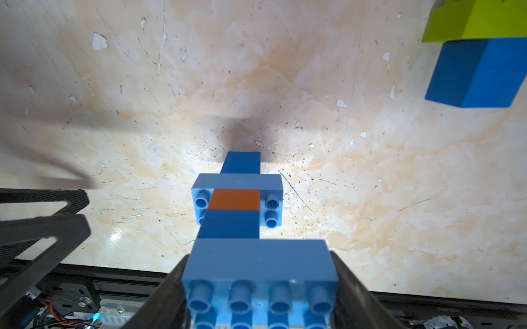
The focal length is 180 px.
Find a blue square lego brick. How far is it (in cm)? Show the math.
Pixel: (262, 277)
Opposite edges: (182, 281), (338, 283)
Apparent span = sqrt((338 - 182)**2 + (283 - 281)**2) = 156 px
True span ~ 6.2 cm
Distance from the camera = focal length * true span / apparent span = 180 * 6.2 / 156 = 7.2 cm
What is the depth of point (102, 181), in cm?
19.7
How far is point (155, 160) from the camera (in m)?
0.18
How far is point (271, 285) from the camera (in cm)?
7.3
